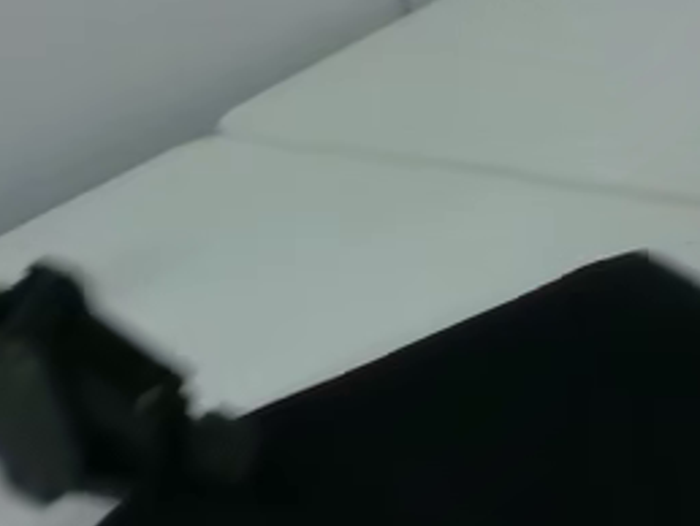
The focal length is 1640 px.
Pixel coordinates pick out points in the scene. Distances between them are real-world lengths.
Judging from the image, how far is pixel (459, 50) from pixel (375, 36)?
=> Approximately 4.0 in.
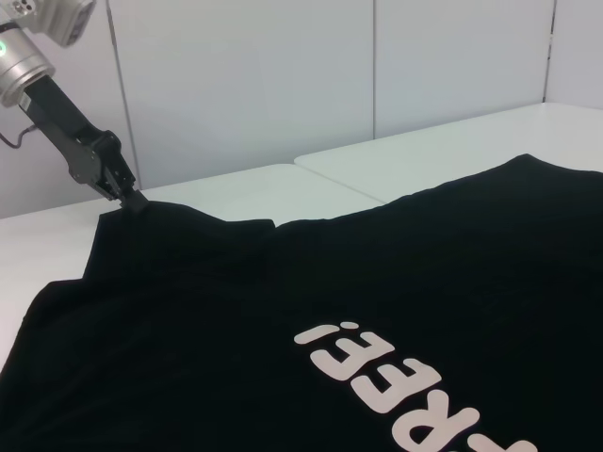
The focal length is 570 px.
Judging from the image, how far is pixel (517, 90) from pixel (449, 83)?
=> Approximately 6.8 in.
